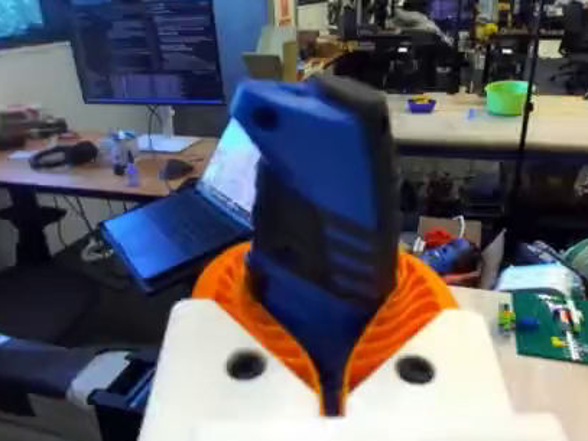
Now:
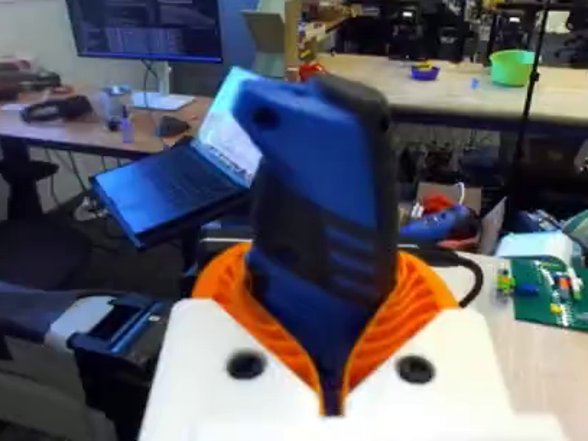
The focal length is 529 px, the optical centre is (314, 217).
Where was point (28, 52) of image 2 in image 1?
[35, 101]
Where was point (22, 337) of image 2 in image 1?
[45, 394]
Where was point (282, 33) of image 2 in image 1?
[281, 73]
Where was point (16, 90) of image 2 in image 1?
[25, 137]
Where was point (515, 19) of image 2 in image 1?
[507, 51]
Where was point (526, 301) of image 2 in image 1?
[528, 335]
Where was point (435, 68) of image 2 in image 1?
[432, 101]
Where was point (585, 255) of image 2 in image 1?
[585, 286]
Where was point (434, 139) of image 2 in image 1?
[434, 169]
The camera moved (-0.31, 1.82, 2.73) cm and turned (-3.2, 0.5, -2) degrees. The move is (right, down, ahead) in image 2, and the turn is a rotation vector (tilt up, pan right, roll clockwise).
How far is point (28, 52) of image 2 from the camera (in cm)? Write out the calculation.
Same point in image 1: (35, 101)
Lens distortion: small
Corrected for the turn = (35, 101) rotated by (3.2, -0.5, 2) degrees = (30, 59)
Parallax in y = 59 - 52 = 7 px, too small to triangulate
Estimated depth ≈ 249.1 cm
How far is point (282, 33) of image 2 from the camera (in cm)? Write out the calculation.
Same point in image 1: (281, 73)
Lens distortion: small
Corrected for the turn = (281, 73) rotated by (3.2, -0.5, 2) degrees = (281, 39)
Parallax in y = 39 - 33 = 6 px, too small to triangulate
Estimated depth ≈ 232.8 cm
